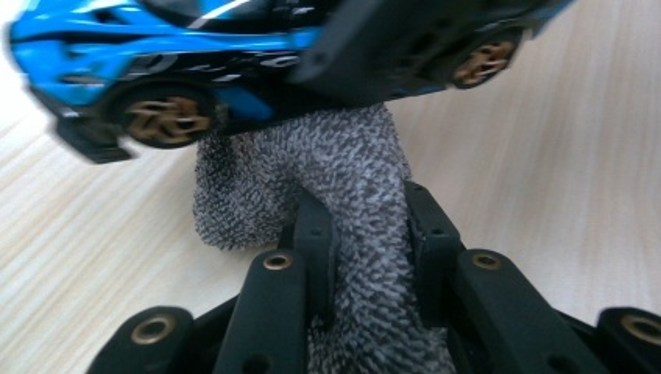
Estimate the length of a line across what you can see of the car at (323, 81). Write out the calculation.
Physical span ≈ 11.8 cm
Edge pixels: (28, 81), (485, 81)
Apparent span = 485 - 28 = 457 px
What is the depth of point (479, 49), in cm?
8.9
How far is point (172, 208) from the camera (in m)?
0.150
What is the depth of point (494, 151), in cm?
17.6
